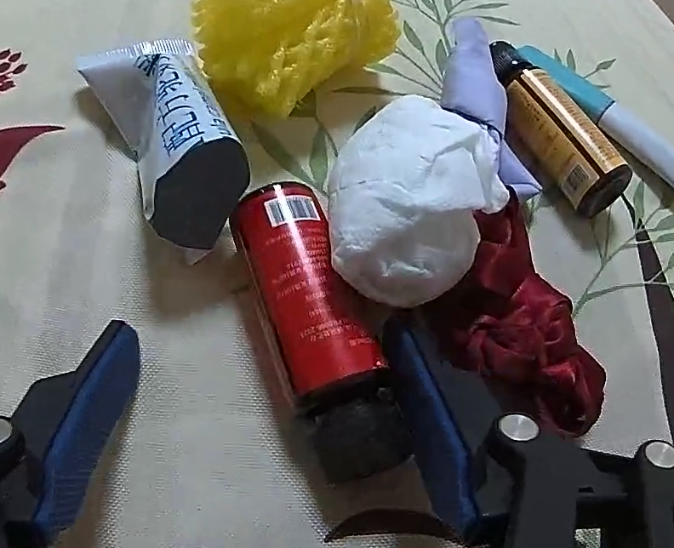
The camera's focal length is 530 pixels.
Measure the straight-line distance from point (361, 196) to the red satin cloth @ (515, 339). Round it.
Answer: 5 cm.
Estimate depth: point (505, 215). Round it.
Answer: 13 cm.
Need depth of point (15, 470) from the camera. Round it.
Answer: 7 cm.
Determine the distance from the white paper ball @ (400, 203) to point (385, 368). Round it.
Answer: 3 cm.
